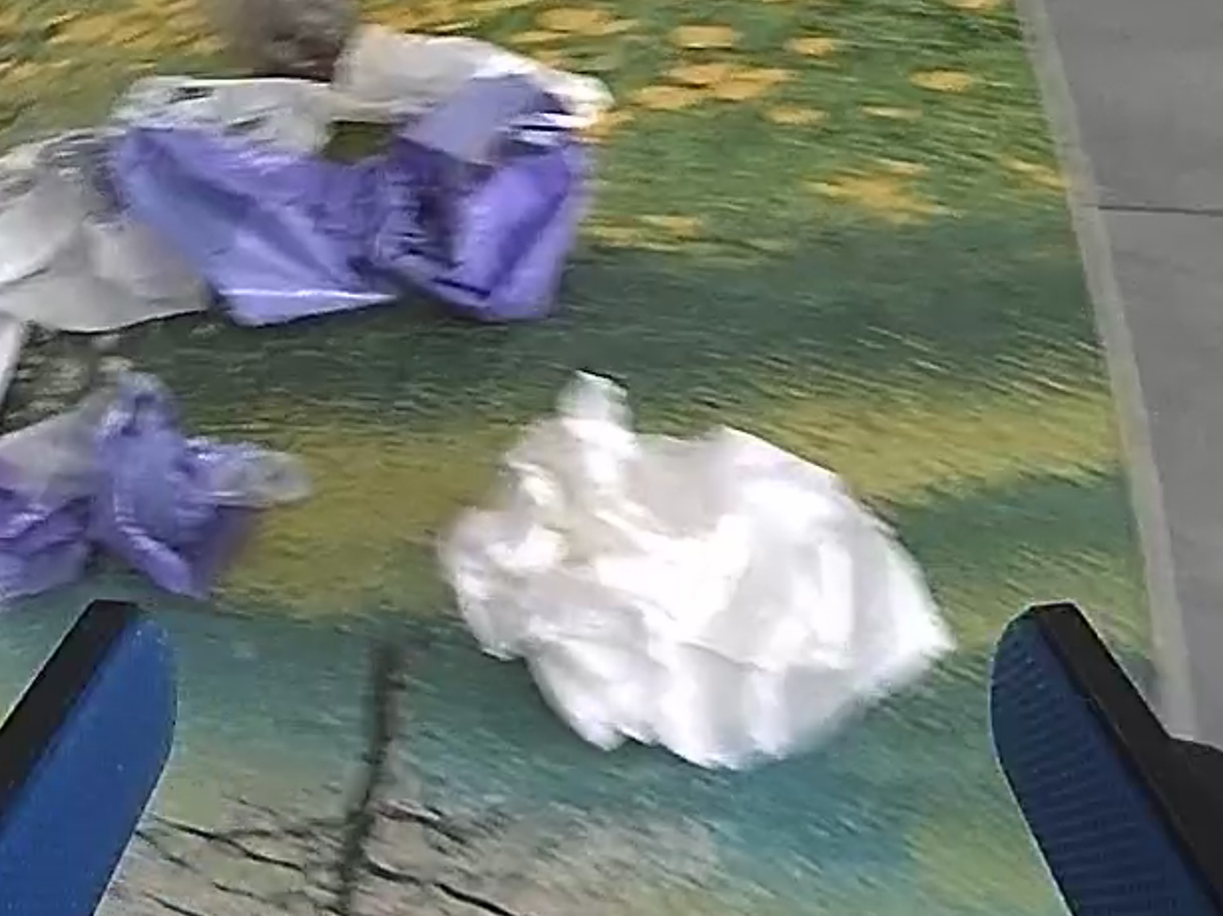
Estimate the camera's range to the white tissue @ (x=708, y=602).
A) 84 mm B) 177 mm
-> B
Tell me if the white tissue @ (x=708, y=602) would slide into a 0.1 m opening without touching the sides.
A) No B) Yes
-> B
